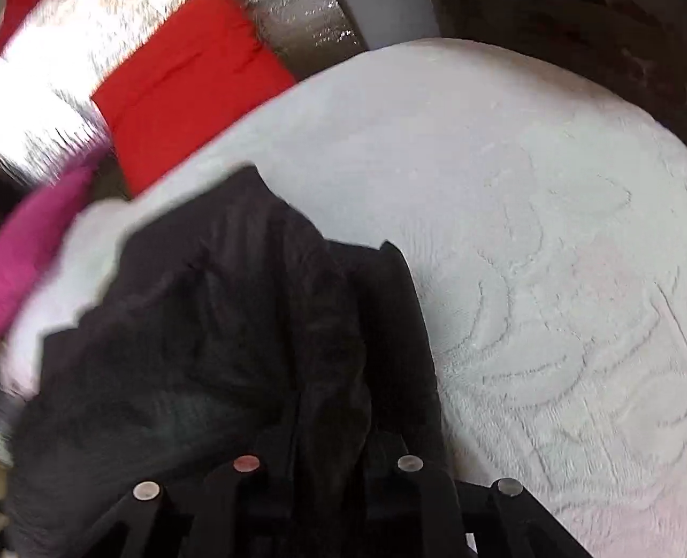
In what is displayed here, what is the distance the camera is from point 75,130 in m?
0.590

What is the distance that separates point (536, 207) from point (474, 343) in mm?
85

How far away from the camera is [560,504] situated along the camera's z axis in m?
0.081

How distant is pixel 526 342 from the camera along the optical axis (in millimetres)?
122

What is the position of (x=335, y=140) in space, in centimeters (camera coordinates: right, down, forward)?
(-0.6, -12.2, 27.3)

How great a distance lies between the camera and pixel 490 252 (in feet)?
0.500

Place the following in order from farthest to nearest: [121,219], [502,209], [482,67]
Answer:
1. [121,219]
2. [482,67]
3. [502,209]

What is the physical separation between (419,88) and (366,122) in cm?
7.0

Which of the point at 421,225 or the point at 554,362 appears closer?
the point at 554,362

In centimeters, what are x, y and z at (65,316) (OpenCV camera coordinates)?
(-46.7, 4.9, 40.5)

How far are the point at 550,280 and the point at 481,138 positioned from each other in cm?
11.9

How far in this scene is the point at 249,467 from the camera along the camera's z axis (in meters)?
0.068

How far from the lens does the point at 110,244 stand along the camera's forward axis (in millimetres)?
444

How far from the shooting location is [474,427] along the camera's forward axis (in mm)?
113

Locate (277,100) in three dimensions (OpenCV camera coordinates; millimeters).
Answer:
(-95, -276, 443)

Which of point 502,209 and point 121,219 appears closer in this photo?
point 502,209

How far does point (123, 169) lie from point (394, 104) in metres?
0.580

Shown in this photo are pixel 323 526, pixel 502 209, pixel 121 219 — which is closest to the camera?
pixel 323 526

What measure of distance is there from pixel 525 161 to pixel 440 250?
88 millimetres

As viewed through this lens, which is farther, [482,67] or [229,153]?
[229,153]

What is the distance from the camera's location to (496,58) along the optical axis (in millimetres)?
274

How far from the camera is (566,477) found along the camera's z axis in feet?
0.282
